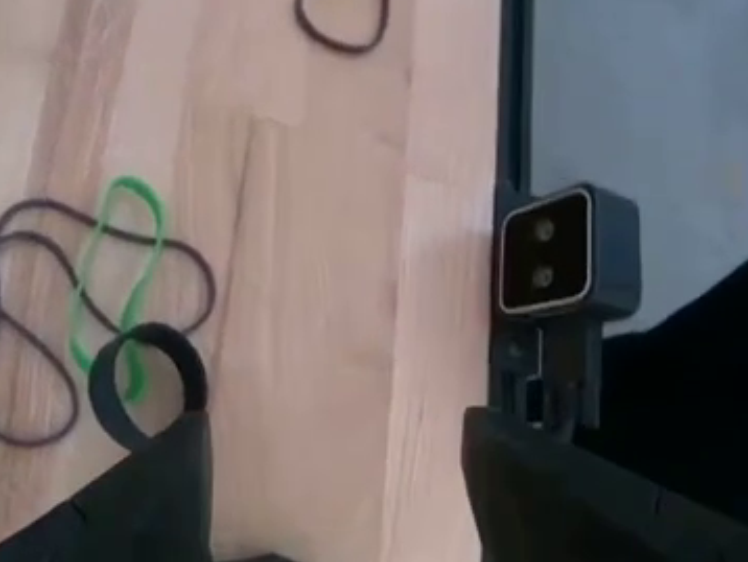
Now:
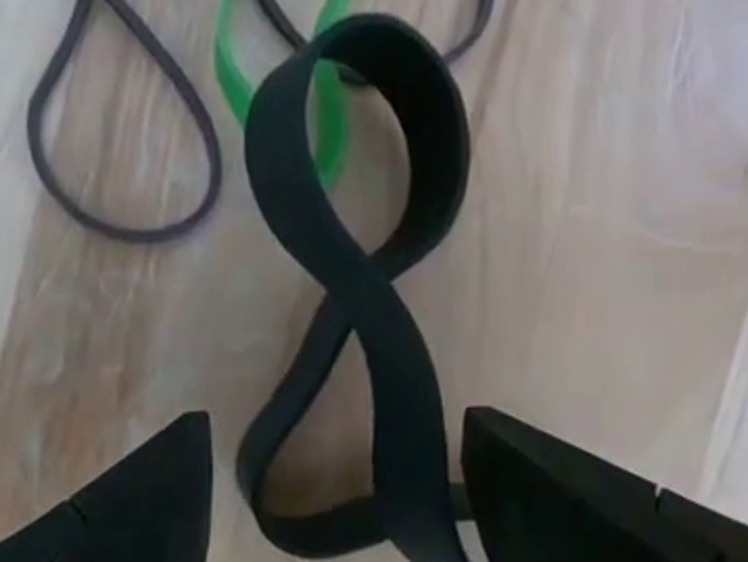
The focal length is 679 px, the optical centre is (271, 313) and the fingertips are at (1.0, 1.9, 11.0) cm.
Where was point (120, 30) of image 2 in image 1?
[15, 335]
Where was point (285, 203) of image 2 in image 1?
[109, 416]
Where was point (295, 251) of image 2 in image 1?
[118, 442]
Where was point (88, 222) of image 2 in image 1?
[5, 440]
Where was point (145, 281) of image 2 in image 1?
[39, 469]
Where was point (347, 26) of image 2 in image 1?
[137, 328]
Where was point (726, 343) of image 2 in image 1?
[379, 455]
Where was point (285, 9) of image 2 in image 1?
[104, 312]
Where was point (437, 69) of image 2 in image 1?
[186, 338]
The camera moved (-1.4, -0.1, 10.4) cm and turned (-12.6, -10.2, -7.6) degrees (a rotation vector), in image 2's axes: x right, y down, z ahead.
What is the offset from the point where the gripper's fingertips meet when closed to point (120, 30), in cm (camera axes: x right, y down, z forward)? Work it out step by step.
Same point in image 1: (15, 335)
Lens distortion: small
With the camera's turn undone = (15, 335) rotated by (12.6, 10.2, 7.6) degrees = (151, 161)
Disparity in y = 161 - 30 = 131 px
Pixels from centre = 161 - 313 = -152 px
Depth = (focal length * move down - pixels from centre * move ahead) / disparity = (679 * (-0.1) - (-152) * 10.4) / 131 = (-67.9 - (-1580.8)) / 131 = 1512.9 / 131 = 11.5 cm
Right of the camera = (x - centre x) * depth / focal length = (120 - 271) * 11.5 / 679 = -2.6 cm
Down from the camera = (y - centre y) * depth / focal length = (30 - 313) * 11.5 / 679 = -4.8 cm
From the fingertips = (right, down, depth) - fingertips = (-2.6, -4.8, 11.5) - (1.0, 1.9, 11.0) = (-3.6, -6.7, 0.5) cm
Between the fingers? no
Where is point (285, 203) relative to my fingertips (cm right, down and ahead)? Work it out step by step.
Same point in image 1: (109, 416)
Lens distortion: too large to triangulate
Depth by eye: about 9.8 cm
Right of the camera = (x - centre x) * depth / focal length = (285 - 271) * 9.8 / 679 = 0.2 cm
Down from the camera = (y - centre y) * depth / focal length = (203 - 313) * 9.8 / 679 = -1.6 cm
From the fingertips = (right, down, depth) - fingertips = (0.2, -1.6, 9.8) - (1.0, 1.9, 11.0) = (-0.8, -3.5, -1.2) cm
Between the fingers? no
